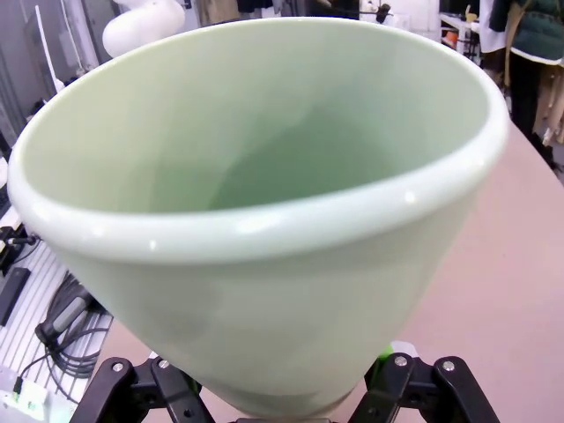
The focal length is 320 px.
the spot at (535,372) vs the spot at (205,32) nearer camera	the spot at (205,32)
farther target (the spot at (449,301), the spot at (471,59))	the spot at (471,59)
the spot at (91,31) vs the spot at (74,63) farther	the spot at (91,31)
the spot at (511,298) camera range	25.8 centimetres
